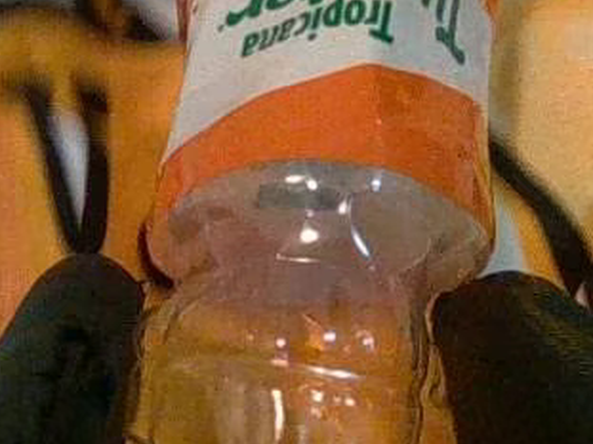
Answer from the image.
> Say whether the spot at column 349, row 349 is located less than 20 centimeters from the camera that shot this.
Yes.
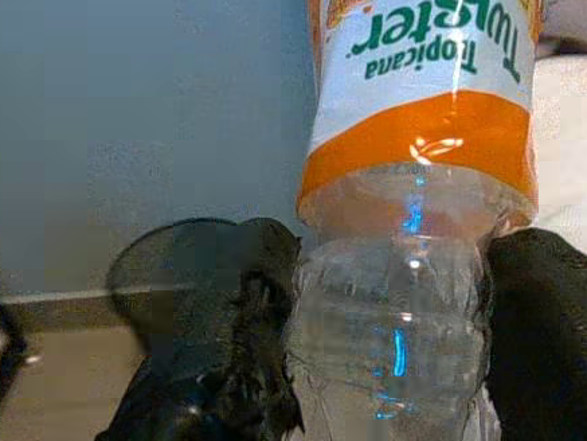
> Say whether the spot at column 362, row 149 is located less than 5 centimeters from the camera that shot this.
No.
